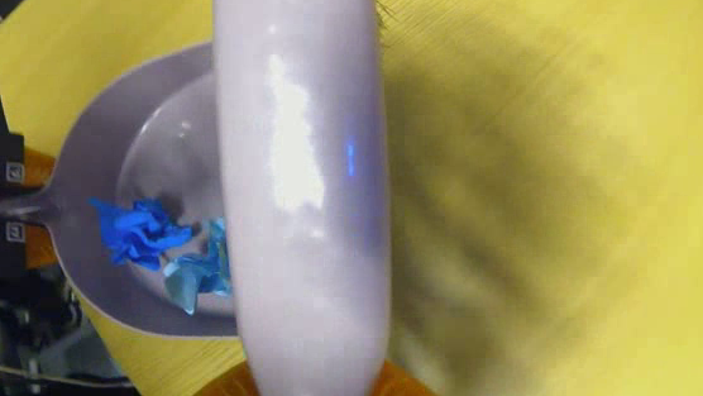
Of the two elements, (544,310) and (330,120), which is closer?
(330,120)

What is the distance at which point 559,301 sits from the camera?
0.762ft

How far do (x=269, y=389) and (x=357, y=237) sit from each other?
0.154 ft

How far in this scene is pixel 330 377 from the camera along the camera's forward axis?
82 millimetres

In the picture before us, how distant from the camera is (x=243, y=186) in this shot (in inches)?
3.03

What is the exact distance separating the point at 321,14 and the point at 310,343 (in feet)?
0.248

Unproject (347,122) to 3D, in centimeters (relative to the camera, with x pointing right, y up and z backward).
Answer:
(-0.1, 1.6, -7.5)

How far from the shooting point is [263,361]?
0.083 m

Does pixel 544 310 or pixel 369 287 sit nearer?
pixel 369 287

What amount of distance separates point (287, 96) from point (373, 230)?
0.112 ft

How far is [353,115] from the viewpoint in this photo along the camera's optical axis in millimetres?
75

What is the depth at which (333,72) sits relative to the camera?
0.238ft

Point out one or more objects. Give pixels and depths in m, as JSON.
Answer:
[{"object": "broom", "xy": [304, 160], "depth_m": 0.075}]

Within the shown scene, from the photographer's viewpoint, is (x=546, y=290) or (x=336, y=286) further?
(x=546, y=290)

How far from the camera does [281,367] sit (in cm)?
8.2

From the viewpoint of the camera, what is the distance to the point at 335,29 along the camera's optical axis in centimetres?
7.1

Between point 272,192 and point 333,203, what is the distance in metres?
0.012

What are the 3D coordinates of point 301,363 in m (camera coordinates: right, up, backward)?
(-0.010, -0.041, -0.081)
